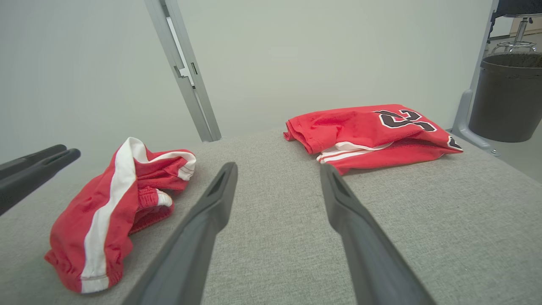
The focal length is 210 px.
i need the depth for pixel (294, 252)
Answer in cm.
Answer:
20.1 cm
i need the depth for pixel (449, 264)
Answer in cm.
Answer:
17.1 cm
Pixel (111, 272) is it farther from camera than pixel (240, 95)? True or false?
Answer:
False
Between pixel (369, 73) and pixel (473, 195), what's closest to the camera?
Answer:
Pixel (473, 195)
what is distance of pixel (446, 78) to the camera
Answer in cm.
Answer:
73.4 cm
